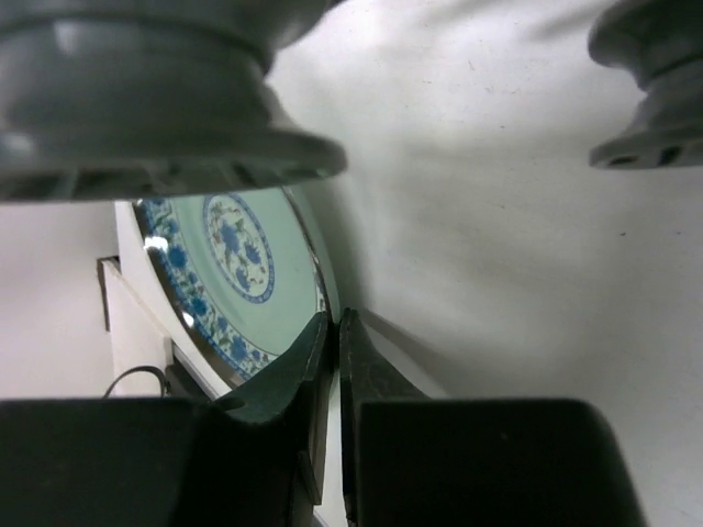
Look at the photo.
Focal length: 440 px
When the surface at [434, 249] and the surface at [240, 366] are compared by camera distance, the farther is the surface at [240, 366].
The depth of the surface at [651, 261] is 82 mm.
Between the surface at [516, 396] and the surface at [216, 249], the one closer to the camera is the surface at [516, 396].
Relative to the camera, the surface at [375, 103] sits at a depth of 131 mm.
